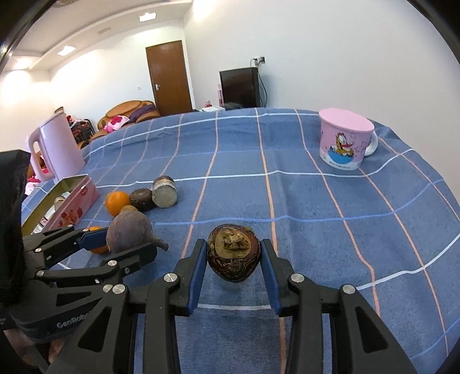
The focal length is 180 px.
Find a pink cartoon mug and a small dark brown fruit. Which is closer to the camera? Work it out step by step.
Pink cartoon mug: at (347, 134), depth ≈ 21.1 cm
Small dark brown fruit: at (233, 249), depth ≈ 10.7 cm
Depths: 10.7 < 21.1
Answer: small dark brown fruit
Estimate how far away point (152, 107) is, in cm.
296.4
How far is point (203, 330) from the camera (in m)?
0.11
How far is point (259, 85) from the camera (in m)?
1.37
